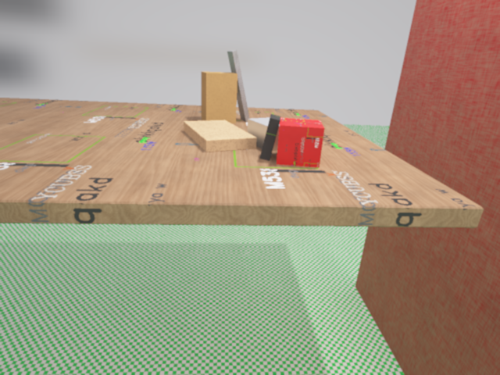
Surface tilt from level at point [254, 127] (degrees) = 90
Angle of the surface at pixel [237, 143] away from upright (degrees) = 1
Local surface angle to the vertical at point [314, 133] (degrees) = 0
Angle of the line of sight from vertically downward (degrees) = 68
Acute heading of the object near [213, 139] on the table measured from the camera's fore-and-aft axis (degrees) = 25
